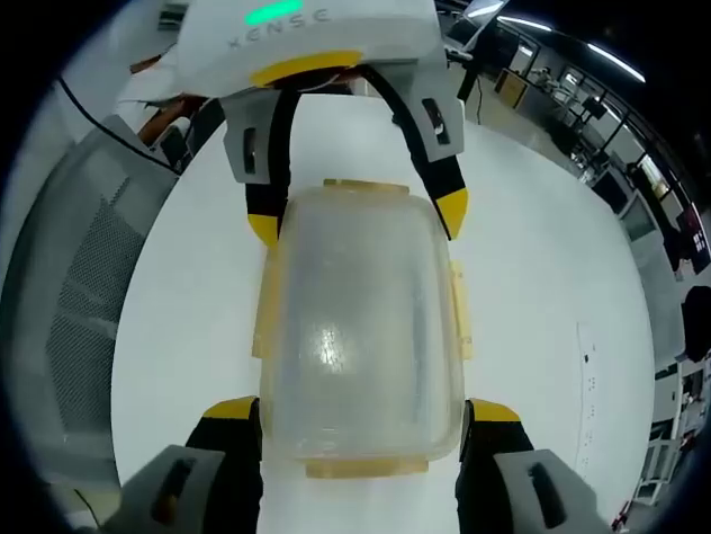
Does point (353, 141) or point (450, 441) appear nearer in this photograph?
point (450, 441)

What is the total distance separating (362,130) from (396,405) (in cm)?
36.3

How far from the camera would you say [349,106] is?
1.219 feet

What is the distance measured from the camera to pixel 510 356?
0.19 m

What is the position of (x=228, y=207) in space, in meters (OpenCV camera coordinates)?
(-0.142, -0.069, 0.235)

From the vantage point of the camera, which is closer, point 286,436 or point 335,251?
point 286,436

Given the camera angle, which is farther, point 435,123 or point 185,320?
point 185,320

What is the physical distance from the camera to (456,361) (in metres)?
0.12

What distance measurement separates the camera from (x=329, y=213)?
14.8cm

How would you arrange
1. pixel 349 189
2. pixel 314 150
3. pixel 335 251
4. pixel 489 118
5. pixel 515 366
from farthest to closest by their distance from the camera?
pixel 489 118 > pixel 314 150 > pixel 515 366 > pixel 349 189 > pixel 335 251

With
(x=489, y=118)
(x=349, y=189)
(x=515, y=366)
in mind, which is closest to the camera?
(x=349, y=189)

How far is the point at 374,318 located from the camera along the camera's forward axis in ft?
0.40

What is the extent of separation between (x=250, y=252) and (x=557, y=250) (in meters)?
0.42

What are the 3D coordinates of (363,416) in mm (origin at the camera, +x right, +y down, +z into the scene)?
(4, 75, 102)

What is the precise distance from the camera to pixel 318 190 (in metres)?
0.16

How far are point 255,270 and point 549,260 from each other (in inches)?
14.58

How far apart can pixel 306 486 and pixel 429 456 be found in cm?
10.8

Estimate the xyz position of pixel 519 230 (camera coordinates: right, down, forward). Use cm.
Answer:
(22.5, -5.5, 26.9)

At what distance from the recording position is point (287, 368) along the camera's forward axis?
0.11 m

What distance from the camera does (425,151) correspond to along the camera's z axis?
102 mm

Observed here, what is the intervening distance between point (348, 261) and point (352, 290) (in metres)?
0.02

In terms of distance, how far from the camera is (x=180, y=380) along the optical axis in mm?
148

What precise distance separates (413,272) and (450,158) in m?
0.07
